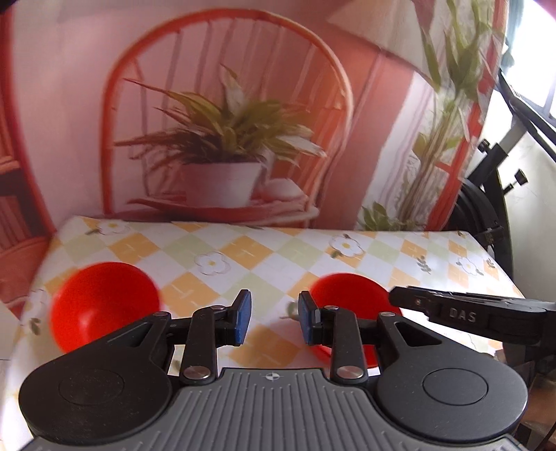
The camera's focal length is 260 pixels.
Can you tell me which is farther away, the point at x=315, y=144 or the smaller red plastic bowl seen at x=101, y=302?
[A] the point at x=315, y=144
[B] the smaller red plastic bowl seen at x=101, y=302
A
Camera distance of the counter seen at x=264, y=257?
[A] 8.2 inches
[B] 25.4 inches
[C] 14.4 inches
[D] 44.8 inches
C
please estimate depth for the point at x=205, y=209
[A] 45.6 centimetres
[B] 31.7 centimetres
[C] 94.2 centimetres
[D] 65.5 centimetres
A
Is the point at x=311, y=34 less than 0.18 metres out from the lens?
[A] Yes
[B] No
B
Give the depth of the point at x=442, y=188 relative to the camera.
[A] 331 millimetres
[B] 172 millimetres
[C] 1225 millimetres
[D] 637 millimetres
D
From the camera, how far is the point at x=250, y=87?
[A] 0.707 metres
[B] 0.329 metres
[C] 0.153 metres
B
